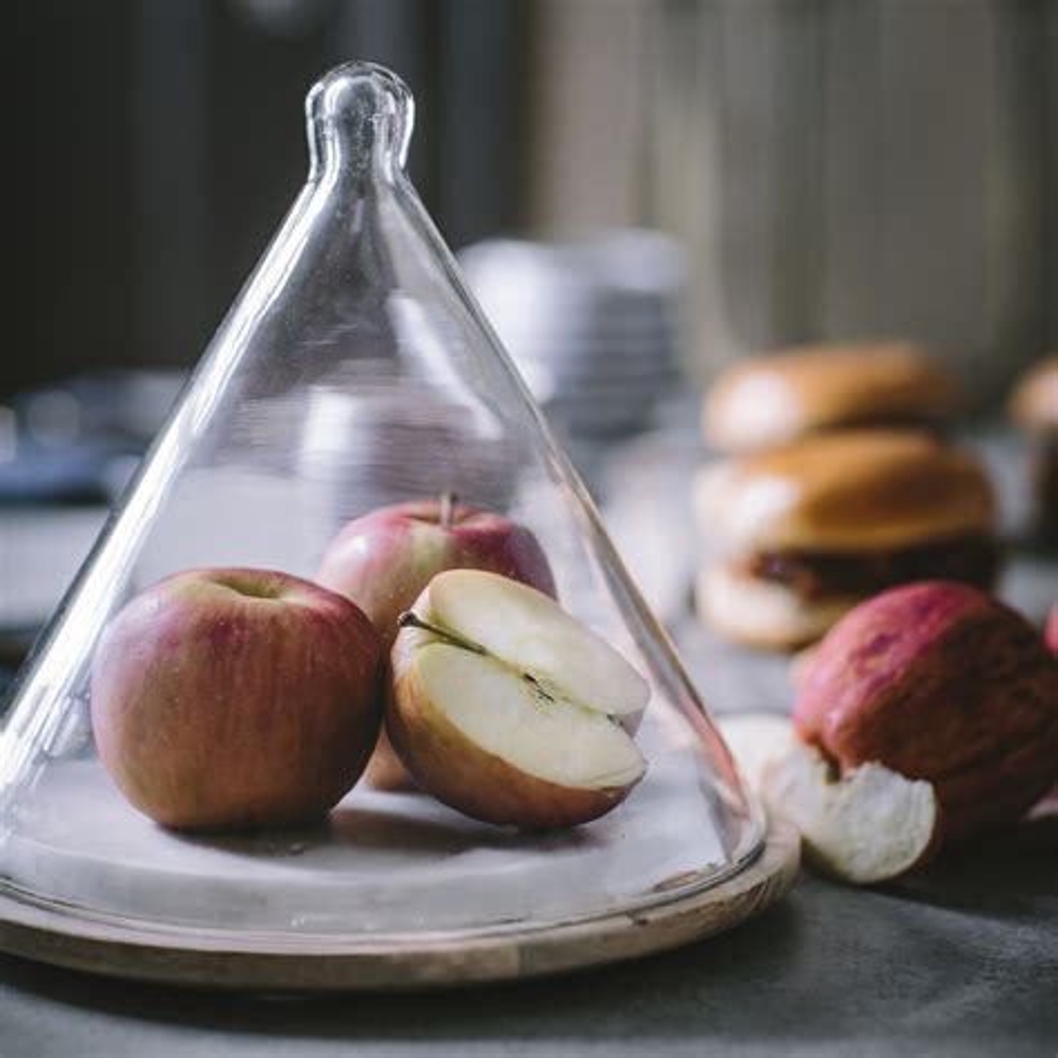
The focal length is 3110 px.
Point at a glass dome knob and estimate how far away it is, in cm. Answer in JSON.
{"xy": [358, 121], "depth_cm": 84.0}
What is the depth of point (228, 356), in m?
0.828
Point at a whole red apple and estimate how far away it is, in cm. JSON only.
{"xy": [411, 563], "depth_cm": 80.3}
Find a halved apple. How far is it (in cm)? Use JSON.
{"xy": [512, 706], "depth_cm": 77.6}
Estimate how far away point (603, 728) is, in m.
0.792
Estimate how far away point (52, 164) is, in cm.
292.0
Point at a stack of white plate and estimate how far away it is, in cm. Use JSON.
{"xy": [585, 322], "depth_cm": 205.5}
